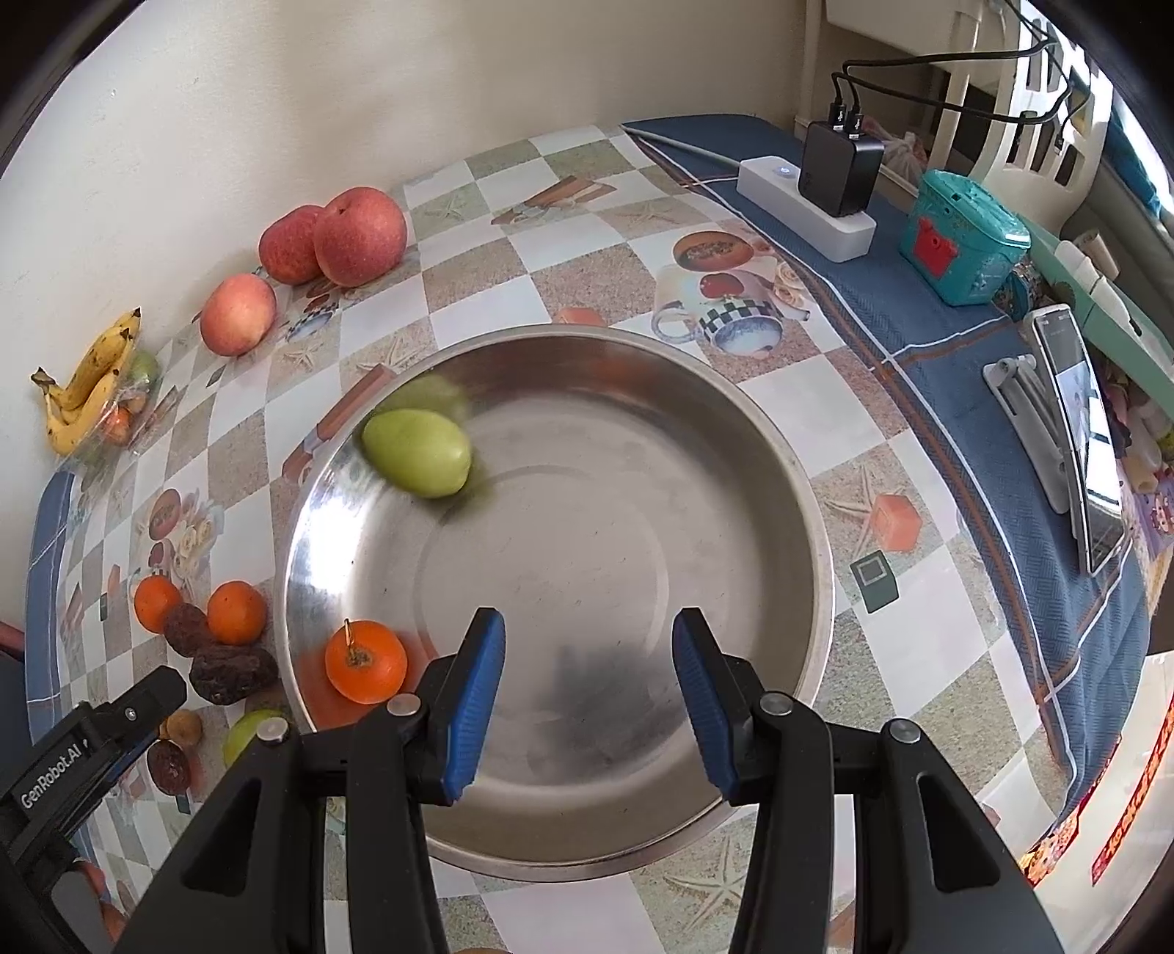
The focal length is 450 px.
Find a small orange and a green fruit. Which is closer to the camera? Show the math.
Small orange: at (365, 654), depth ≈ 15.6 cm
Green fruit: at (422, 452), depth ≈ 19.2 cm
Comparison: 15.6 < 19.2
Closer: small orange
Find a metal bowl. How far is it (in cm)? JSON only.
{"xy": [629, 492], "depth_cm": 19.9}
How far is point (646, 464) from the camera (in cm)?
20.1
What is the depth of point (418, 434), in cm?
19.3
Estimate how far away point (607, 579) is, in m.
0.186
